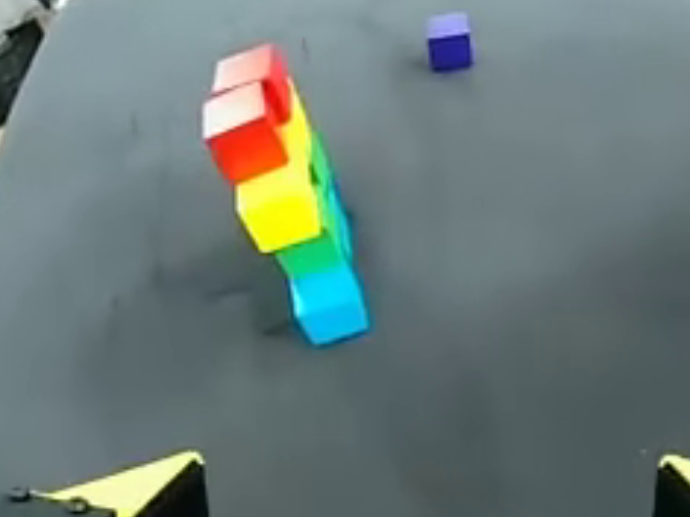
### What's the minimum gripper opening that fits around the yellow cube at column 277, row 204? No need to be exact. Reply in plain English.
Probably around 3 cm.

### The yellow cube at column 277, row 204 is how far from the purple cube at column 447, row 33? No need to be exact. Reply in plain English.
I get 22 cm.

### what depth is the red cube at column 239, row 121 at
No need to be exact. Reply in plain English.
The camera is 25 cm from the red cube at column 239, row 121.

